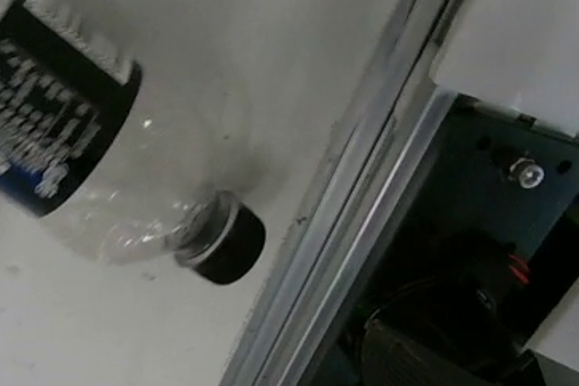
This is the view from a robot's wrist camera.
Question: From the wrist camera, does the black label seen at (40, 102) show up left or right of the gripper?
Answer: I'm going with left.

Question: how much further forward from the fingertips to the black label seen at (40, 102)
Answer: Close to 5.1 centimetres.

